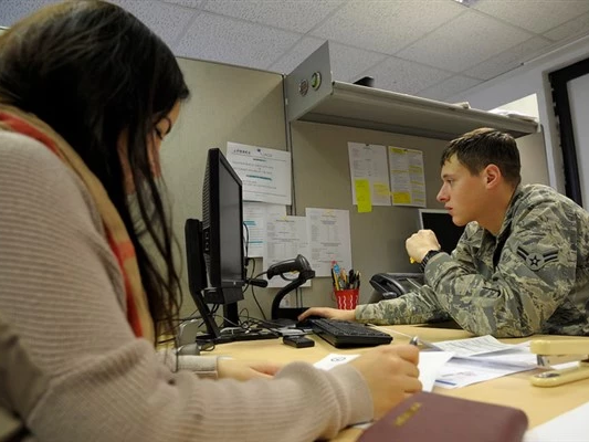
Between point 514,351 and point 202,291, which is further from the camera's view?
point 202,291

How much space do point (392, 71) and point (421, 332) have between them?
2690 millimetres

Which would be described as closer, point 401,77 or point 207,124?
point 207,124

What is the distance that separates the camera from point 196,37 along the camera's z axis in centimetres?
274

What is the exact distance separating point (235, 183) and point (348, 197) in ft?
1.87

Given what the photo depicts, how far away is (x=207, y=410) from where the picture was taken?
0.35 m

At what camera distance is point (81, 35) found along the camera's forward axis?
17.5 inches

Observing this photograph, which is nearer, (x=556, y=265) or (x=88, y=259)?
(x=88, y=259)

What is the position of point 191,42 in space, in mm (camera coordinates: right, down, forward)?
(-659, -1142, 2797)

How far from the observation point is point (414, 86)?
3729 millimetres

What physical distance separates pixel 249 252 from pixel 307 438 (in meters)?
1.14

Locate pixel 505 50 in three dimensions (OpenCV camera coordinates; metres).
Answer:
(1.52, -1.23, 3.22)

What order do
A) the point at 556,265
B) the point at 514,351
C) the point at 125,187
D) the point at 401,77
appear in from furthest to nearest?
the point at 401,77
the point at 556,265
the point at 514,351
the point at 125,187

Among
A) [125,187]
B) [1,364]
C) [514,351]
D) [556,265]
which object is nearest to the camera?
[1,364]

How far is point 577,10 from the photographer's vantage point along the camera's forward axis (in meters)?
2.78

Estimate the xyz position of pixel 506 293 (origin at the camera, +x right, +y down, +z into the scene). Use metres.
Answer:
(0.49, 0.17, 1.04)

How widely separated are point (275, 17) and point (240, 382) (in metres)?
2.57

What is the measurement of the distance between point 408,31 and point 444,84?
103 cm

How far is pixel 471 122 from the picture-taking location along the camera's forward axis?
1913mm

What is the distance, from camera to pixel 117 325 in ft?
1.08

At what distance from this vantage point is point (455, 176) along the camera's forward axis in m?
1.47

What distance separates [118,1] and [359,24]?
1412mm

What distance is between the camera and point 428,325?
142cm
